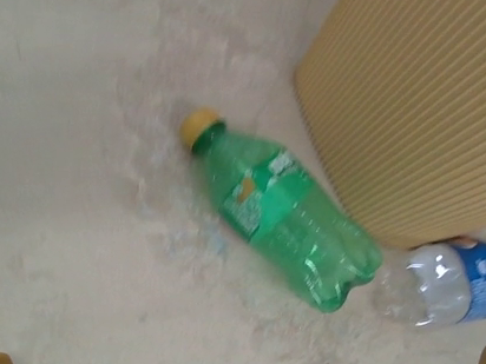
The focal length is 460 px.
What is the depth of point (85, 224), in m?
0.290
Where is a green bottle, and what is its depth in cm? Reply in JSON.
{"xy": [262, 191], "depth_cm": 27.6}
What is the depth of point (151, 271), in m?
0.294
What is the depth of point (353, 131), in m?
0.329
